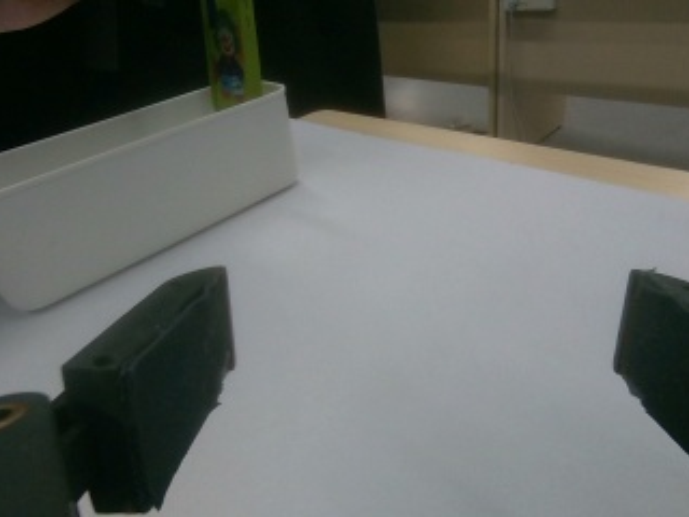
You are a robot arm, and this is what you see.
[INFO] which farther pixel (659, 446) vs the case near (231, 52): case near (231, 52)
[INFO] sensor-to-pixel (446, 218) distance (mm): 383
[INFO] pixel (677, 324) depth (mm): 76
[INFO] the case near (231, 52) → pixel (369, 29) length (mm): 1030
[INFO] nearest to cam (pixel (136, 216)|pixel (136, 113)): pixel (136, 216)
[INFO] measured depth of pixel (369, 29) (mm): 1326
[INFO] pixel (436, 197) depth estimate (mm): 416
